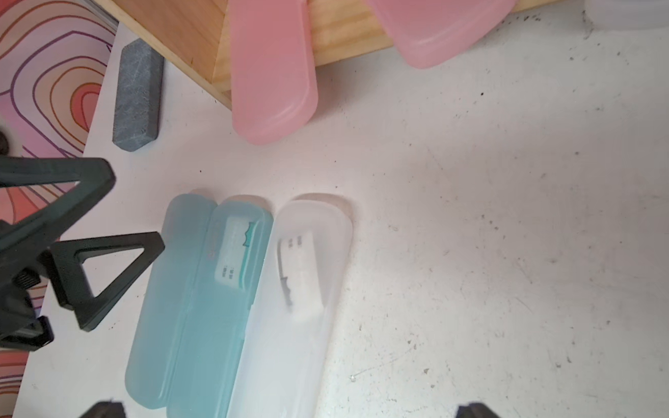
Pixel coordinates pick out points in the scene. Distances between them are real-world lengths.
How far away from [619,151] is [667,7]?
8.1 centimetres

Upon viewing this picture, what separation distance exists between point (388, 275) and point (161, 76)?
0.448 m

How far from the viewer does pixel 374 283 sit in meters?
0.281

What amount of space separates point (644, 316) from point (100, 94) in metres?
0.754

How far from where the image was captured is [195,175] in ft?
1.365

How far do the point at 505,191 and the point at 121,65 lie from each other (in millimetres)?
549

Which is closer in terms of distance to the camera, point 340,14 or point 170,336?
point 340,14

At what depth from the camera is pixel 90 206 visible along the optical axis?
0.547ft

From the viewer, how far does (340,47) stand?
28.4 cm

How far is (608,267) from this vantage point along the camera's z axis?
22.4cm

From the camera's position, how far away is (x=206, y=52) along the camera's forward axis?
1.091ft

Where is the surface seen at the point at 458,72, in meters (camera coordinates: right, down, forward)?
(0.100, -0.105, 0.304)

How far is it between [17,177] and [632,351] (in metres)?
0.342

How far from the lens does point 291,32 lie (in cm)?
28.5

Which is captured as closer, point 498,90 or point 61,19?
point 498,90

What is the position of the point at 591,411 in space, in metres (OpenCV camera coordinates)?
(0.144, 0.108, 0.207)

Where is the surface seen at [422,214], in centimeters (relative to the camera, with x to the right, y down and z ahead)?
(6.7, 0.5, 28.1)

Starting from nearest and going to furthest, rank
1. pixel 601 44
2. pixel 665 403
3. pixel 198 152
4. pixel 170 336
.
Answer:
pixel 665 403 → pixel 601 44 → pixel 170 336 → pixel 198 152

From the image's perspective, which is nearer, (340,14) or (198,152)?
(340,14)

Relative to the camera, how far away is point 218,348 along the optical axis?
0.313m

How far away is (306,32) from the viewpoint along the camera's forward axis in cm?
28.4

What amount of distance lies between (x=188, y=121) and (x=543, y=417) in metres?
0.461

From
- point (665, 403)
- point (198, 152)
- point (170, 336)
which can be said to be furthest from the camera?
point (198, 152)
